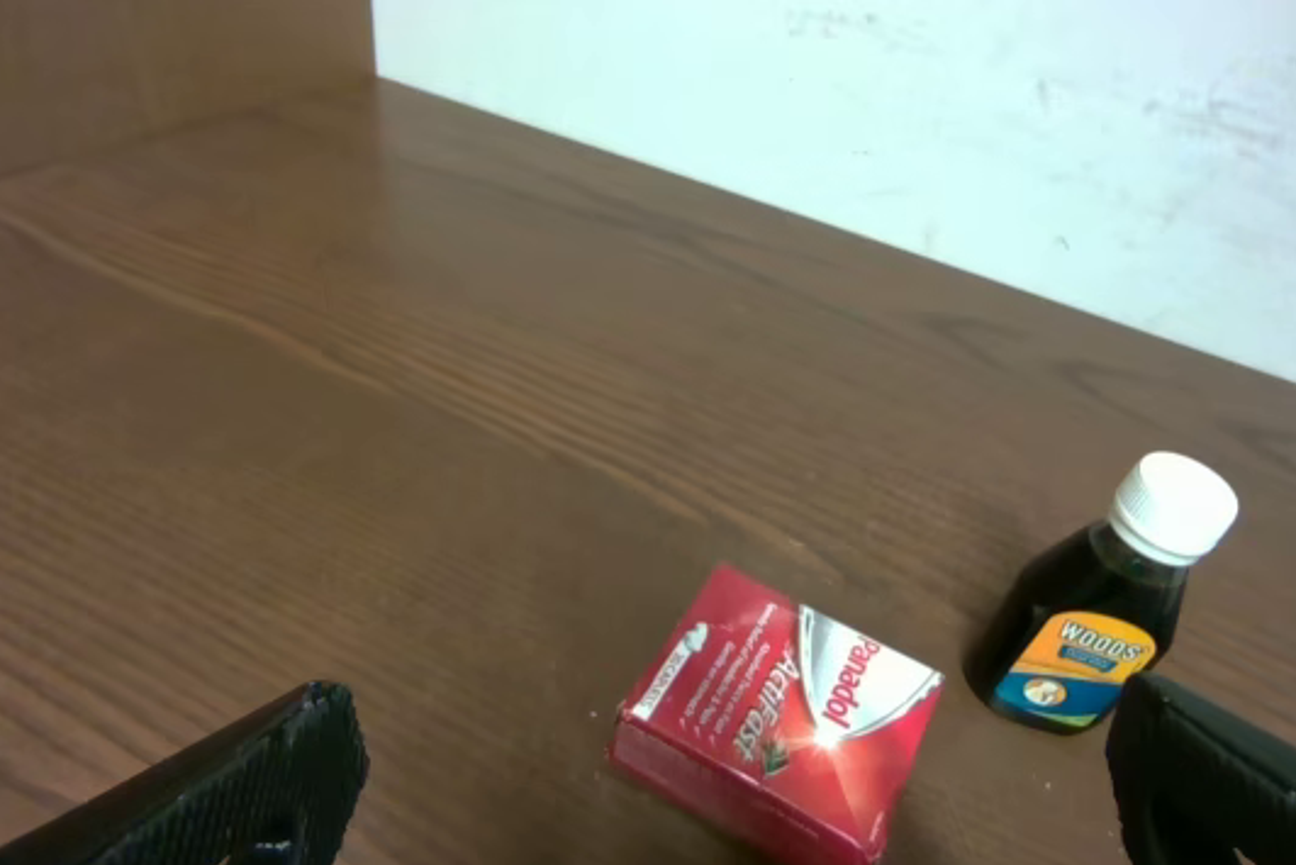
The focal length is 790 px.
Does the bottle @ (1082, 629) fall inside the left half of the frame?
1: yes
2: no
2: no
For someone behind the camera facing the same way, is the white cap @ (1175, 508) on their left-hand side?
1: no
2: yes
1: no
